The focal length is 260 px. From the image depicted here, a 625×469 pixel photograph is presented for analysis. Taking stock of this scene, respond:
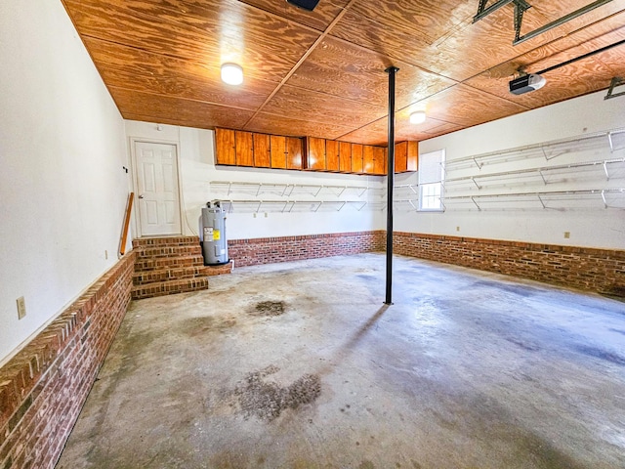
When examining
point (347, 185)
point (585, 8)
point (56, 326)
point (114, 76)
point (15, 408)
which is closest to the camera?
point (15, 408)

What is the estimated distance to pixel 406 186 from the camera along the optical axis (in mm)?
7531

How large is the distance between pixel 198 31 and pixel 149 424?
346 centimetres

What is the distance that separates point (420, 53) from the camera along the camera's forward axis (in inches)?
122

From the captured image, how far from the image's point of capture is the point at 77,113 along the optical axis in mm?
2441

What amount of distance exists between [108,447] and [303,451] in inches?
44.2

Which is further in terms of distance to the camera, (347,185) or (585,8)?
(347,185)

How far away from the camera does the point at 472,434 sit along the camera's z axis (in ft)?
5.02

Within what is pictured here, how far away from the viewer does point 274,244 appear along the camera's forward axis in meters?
6.84

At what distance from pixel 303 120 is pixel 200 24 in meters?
3.06

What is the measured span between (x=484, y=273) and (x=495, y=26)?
436cm

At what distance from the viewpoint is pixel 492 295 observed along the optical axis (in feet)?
13.0

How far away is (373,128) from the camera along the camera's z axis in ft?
20.1

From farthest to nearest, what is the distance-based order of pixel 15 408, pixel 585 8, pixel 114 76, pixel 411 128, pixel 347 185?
pixel 347 185, pixel 411 128, pixel 114 76, pixel 585 8, pixel 15 408

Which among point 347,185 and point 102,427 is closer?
point 102,427

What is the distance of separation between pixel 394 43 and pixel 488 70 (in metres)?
1.61

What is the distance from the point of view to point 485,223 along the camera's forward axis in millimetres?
5691

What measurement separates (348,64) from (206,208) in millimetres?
3837

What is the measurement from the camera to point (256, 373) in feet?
7.01

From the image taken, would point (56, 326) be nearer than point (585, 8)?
Yes

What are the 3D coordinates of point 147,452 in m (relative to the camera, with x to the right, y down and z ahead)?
(-0.92, 1.22, 1.44)

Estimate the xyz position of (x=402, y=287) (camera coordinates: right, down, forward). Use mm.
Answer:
(1556, 917, 4449)

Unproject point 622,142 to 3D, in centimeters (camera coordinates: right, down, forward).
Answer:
(470, -140, 391)
